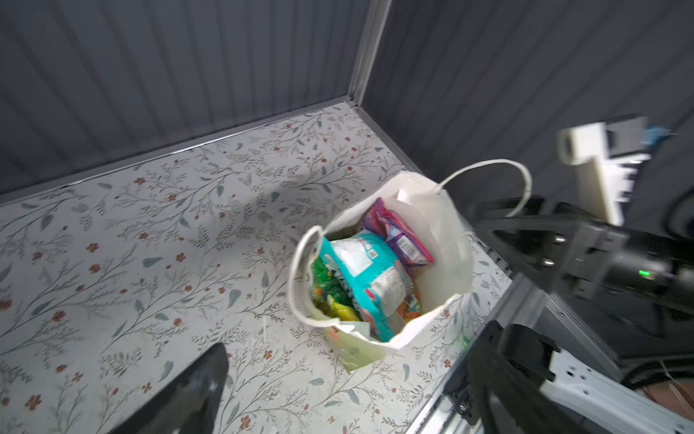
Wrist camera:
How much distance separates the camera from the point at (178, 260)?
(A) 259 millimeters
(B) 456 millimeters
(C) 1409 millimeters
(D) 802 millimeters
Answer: B
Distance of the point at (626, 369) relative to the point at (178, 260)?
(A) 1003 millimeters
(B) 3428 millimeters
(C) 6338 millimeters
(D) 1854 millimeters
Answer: A
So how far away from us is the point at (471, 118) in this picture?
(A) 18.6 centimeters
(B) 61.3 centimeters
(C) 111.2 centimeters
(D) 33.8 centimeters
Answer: B
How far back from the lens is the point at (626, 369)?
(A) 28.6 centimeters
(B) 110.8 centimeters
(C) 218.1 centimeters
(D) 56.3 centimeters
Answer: D
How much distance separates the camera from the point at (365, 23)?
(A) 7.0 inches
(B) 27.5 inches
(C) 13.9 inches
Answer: B
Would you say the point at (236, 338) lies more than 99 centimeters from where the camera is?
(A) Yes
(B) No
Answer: B
